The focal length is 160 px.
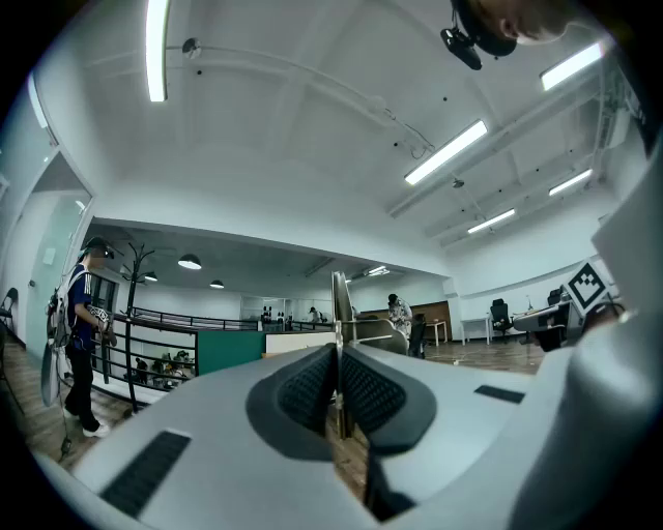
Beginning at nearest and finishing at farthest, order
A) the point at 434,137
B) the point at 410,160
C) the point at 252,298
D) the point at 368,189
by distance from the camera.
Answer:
the point at 434,137 < the point at 410,160 < the point at 368,189 < the point at 252,298

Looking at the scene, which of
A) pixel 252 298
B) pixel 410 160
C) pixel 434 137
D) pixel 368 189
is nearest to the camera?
pixel 434 137

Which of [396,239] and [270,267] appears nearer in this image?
[396,239]

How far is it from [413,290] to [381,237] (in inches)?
143.79

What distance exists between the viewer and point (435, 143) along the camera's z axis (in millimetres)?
1806

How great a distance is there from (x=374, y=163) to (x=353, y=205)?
2.934 feet

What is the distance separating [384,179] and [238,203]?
8.746 feet

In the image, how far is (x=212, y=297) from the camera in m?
5.272

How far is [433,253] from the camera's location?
4.086 m

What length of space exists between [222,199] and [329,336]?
2.359 meters

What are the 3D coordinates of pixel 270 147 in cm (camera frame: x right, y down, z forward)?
(-104.7, -203.1, 220.5)

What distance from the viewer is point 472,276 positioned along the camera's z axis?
3778 millimetres

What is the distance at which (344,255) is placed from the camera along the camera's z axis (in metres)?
2.524

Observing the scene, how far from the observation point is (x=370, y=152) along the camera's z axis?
7.551ft

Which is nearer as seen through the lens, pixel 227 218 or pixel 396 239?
pixel 227 218

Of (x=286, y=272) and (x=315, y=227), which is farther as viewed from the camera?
(x=286, y=272)

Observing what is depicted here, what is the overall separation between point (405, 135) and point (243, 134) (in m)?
2.570

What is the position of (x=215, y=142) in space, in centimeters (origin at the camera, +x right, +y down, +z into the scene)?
(-199.0, -212.1, 188.7)

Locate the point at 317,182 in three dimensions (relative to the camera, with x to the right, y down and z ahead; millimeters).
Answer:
(-266, -1533, 2680)

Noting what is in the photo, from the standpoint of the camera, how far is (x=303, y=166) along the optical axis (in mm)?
2617

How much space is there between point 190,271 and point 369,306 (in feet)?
25.481

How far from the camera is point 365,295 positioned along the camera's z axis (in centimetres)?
734.9

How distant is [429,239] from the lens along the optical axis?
4.190 meters
